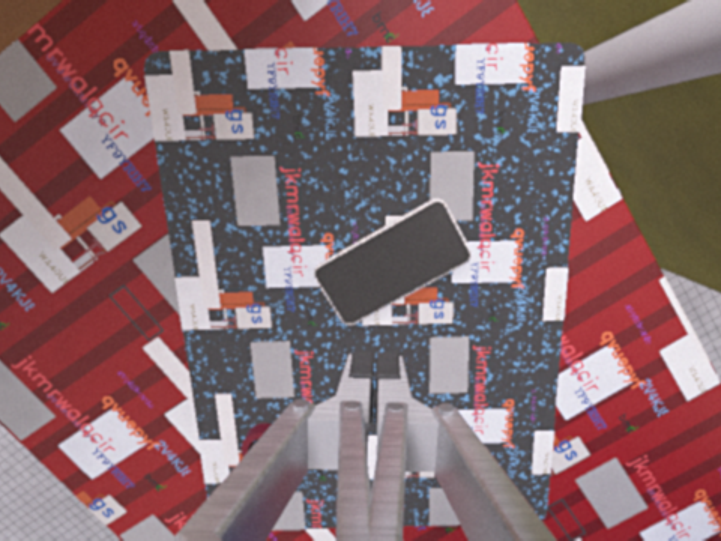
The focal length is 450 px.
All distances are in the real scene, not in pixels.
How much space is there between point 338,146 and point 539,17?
2.640ft

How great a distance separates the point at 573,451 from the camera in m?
0.52

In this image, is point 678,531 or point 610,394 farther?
point 678,531

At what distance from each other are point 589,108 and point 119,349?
1.05 meters

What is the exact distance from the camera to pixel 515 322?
48.3 centimetres

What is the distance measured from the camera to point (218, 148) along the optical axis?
0.45 metres

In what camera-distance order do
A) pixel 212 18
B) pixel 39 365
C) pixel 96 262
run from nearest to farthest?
pixel 212 18 < pixel 96 262 < pixel 39 365

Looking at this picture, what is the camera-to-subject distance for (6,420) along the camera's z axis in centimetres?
54.1

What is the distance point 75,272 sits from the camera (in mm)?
491

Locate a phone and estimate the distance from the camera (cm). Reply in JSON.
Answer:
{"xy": [392, 262], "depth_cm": 46.3}

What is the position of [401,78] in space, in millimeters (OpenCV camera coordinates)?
(40, -182, 425)

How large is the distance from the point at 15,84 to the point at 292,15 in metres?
0.27

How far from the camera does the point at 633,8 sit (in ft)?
2.25

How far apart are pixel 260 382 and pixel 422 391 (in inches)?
7.26

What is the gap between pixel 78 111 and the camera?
449mm

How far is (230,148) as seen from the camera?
0.45 metres

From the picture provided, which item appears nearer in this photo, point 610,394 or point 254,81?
point 254,81

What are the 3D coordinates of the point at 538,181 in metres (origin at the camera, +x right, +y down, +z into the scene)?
(0.180, -0.090, 0.443)
